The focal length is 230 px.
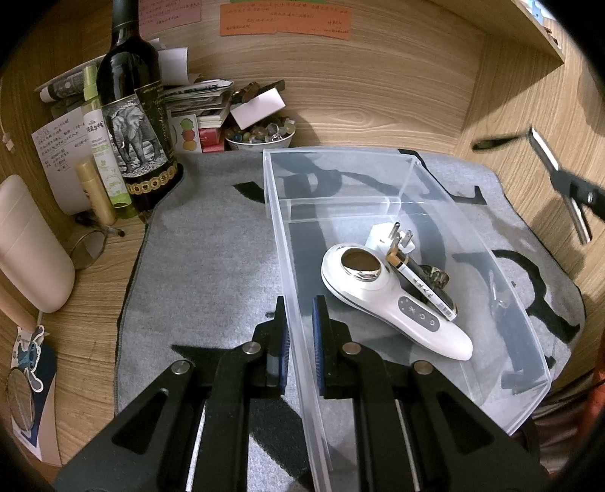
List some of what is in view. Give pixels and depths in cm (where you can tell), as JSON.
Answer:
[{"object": "white plug", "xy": [389, 235], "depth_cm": 19.5}, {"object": "wine bottle", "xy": [132, 114], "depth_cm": 14.5}, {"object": "slim labelled tube", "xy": [424, 286], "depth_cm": 15.7}, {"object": "cylinder", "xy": [556, 182]}, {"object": "cream container", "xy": [30, 246]}, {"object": "clear plastic bin", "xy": [410, 168]}]

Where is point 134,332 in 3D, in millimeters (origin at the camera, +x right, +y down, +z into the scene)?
(-141, 73, 148)

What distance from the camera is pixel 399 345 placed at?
163mm

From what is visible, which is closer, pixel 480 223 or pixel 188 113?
pixel 188 113

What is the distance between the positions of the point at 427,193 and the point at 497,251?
0.531 ft

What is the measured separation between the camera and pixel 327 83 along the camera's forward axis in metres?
0.329

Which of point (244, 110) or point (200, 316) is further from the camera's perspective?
point (244, 110)

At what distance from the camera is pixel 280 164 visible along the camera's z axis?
0.202 metres

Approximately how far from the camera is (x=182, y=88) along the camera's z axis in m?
0.212

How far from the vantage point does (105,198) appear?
219 millimetres

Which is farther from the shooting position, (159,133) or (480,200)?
(480,200)

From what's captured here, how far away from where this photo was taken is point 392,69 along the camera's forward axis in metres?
0.314

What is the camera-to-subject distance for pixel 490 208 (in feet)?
1.027

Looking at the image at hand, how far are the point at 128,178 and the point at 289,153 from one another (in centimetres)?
17.3

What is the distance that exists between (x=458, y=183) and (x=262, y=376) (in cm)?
43.9

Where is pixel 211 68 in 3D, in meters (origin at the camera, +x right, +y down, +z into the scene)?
(-0.144, -0.282, 0.271)

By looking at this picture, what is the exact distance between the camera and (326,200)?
0.246m

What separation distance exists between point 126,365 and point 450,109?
665 mm
